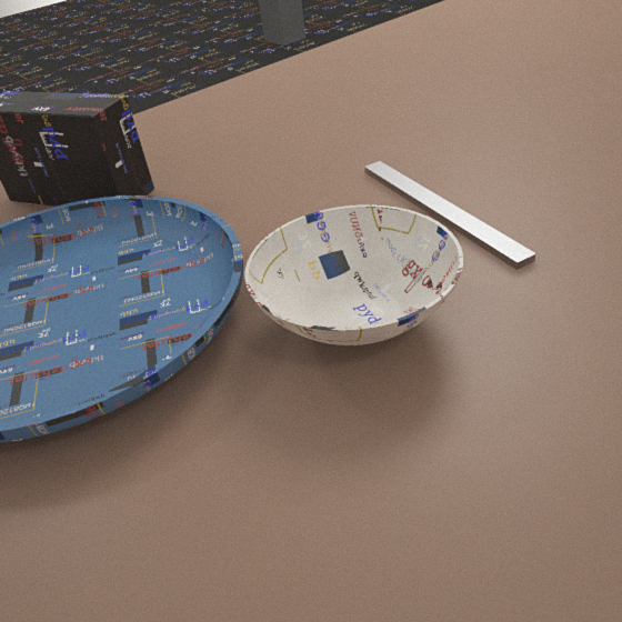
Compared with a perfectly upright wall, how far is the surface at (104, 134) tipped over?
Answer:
1 degree
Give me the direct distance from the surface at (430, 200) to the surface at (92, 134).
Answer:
194 mm
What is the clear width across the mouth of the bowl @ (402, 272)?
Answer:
88 mm
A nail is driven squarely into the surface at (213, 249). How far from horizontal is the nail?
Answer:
57 degrees
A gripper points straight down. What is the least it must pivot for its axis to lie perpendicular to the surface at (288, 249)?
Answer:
56 degrees
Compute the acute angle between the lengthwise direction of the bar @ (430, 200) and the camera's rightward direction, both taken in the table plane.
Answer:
61 degrees
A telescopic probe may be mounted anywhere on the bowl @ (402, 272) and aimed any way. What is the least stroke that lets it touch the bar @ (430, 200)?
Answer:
42 mm
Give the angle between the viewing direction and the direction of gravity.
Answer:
52 degrees
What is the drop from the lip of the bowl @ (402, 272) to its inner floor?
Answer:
29 mm
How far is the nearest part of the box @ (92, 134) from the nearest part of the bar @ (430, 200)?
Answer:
137 mm
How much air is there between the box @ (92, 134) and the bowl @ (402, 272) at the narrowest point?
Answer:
136 mm
